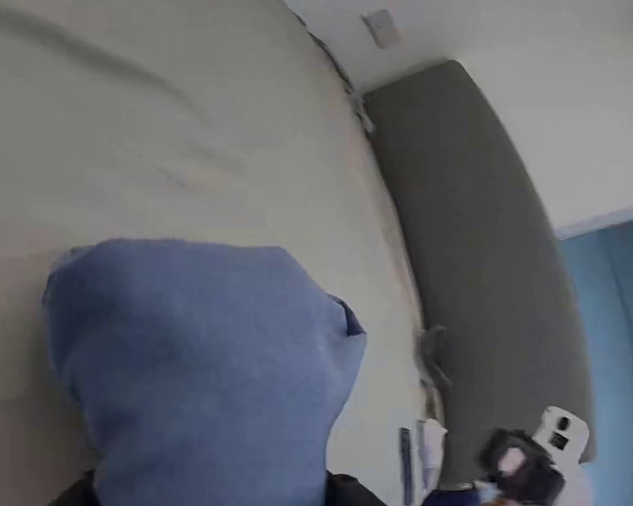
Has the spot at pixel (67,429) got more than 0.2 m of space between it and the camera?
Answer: no
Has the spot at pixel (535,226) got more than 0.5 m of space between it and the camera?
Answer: yes
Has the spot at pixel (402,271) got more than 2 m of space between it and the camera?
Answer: no
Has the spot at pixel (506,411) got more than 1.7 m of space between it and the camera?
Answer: no
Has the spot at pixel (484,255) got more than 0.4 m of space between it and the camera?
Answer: yes
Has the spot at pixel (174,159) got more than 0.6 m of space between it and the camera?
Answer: no
